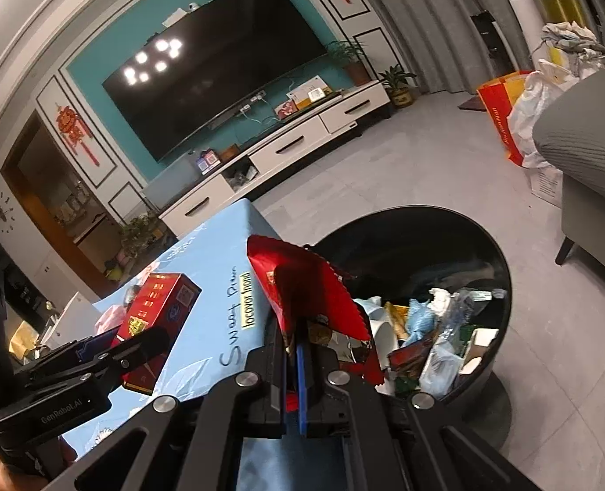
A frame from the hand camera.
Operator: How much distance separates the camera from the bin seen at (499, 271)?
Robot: approximately 0.168 meters
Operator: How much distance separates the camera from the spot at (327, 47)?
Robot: approximately 1.810 meters
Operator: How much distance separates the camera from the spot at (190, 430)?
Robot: approximately 0.059 meters
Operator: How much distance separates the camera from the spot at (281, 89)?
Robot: approximately 1.944 meters
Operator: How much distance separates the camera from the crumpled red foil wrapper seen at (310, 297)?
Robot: approximately 0.108 meters
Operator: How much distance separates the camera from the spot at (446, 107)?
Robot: approximately 1.625 meters
